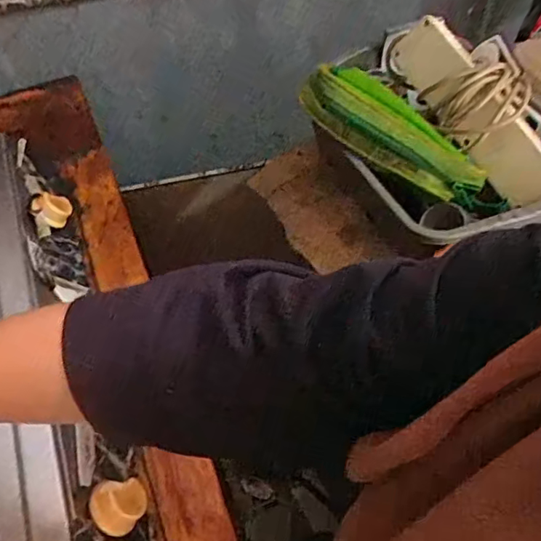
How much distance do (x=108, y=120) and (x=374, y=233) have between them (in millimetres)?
722

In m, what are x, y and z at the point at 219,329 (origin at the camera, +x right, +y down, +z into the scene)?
(-0.027, 0.032, 0.290)

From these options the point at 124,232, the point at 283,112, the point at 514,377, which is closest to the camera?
the point at 514,377

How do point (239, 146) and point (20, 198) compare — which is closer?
point (20, 198)

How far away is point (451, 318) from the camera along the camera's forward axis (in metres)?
0.275

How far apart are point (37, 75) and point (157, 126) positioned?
0.806 ft

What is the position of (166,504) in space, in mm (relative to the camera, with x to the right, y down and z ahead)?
(-105, 236, 547)

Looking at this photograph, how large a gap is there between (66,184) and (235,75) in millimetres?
448

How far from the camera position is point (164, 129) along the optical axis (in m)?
1.133

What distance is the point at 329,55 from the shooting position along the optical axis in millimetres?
1172

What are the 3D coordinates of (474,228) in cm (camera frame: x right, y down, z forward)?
(18.2, -3.7, 48.6)

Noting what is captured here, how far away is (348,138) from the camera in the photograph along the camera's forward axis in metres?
0.534

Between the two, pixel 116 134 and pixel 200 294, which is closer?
pixel 200 294

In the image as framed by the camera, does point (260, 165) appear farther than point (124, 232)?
Yes

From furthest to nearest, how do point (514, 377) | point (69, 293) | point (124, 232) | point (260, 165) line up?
point (260, 165), point (124, 232), point (69, 293), point (514, 377)

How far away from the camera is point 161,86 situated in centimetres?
105.7

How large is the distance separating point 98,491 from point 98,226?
17.32 inches

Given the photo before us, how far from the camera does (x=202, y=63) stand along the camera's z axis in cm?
105.6

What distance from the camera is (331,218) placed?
612 millimetres

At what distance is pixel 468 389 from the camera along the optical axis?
0.773 feet

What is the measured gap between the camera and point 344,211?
614 millimetres

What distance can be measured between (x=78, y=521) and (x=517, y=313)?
1.289 feet

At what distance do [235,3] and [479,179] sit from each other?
2.082ft
